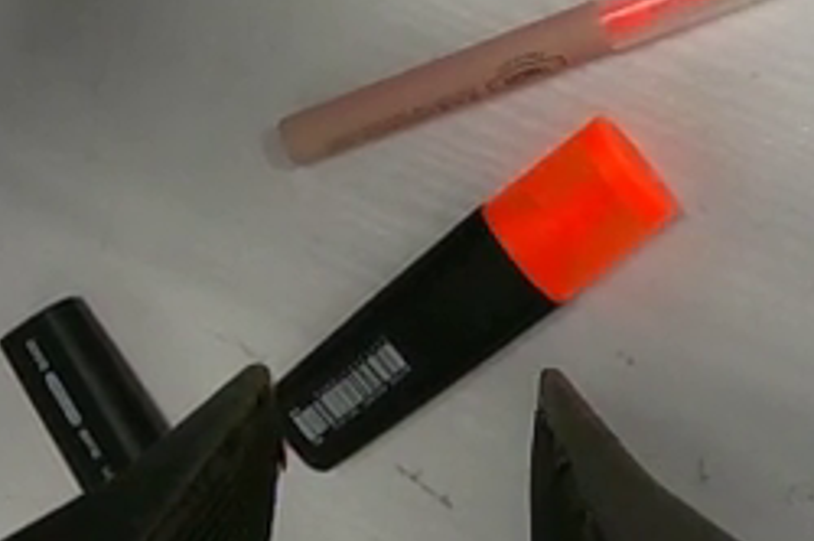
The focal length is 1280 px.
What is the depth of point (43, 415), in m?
0.312
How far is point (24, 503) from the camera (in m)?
0.333
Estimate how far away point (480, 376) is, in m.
0.294
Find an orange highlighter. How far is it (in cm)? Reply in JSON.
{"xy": [590, 203], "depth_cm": 26.5}
